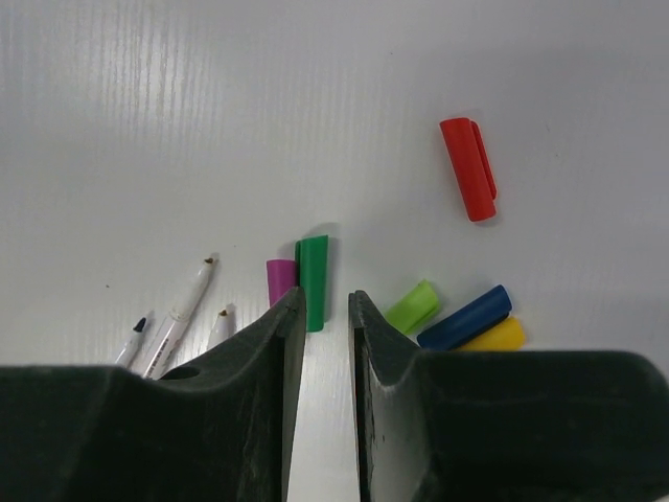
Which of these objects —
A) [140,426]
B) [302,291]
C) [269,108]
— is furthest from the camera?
[269,108]

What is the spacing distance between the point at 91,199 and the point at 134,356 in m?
0.075

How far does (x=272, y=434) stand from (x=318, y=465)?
12.5 cm

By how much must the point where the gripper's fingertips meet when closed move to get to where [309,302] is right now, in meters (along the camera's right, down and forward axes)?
(-0.011, 0.006, 0.025)

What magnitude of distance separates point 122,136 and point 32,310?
0.095 m

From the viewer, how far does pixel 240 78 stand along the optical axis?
0.173m

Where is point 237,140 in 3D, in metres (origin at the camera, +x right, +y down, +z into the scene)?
(-0.045, -0.046, 0.176)

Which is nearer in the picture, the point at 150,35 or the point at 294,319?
the point at 294,319

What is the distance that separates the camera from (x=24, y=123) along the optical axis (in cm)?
18.5

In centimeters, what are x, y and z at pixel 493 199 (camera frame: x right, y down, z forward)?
(6.2, -2.0, 16.8)

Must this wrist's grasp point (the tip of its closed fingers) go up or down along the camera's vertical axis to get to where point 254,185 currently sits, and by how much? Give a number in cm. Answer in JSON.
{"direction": "up", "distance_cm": 4.4}

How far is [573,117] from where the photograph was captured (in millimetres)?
163

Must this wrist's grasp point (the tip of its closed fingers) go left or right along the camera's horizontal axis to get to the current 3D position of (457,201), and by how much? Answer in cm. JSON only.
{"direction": "right", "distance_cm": 5.1}

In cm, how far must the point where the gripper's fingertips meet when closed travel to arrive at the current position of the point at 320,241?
2.9

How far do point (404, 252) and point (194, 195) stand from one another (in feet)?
0.312

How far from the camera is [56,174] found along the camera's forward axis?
7.33 inches

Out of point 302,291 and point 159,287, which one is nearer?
point 302,291

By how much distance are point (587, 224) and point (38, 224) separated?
244 millimetres

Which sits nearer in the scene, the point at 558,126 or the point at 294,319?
the point at 294,319

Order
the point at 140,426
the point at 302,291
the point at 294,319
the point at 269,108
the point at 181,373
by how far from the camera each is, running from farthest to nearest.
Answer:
the point at 269,108 > the point at 302,291 > the point at 294,319 > the point at 181,373 > the point at 140,426

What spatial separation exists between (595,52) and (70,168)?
0.748 feet

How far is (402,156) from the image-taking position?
0.560 ft

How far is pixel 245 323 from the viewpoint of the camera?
18.6 cm

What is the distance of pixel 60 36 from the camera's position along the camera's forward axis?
0.586 ft

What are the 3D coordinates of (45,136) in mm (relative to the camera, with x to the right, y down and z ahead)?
(-135, -51, 185)

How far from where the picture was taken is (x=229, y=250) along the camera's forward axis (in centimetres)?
18.3

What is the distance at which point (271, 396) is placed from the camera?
8.4 centimetres
